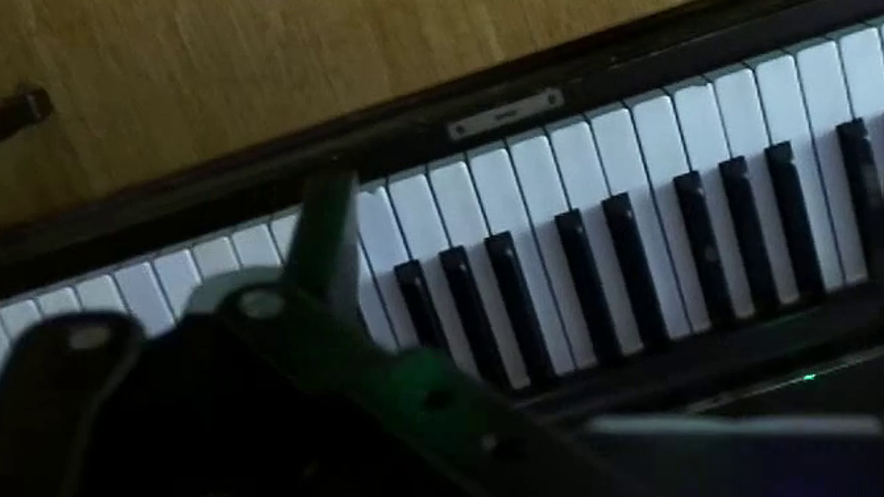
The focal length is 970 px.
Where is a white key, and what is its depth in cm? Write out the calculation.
Position in the image: (777, 70)
Edge pixels: (770, 59), (836, 288)
Apparent size = sqrt((836 - 770)^2 + (288 - 59)^2) = 238 px
True size: about 14.1 cm
Distance = focal length * true size / apparent size = 970 * 14.1 / 238 = 57.5 cm
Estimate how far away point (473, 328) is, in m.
0.559
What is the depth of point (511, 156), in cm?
53.8
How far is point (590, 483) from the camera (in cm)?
7.8
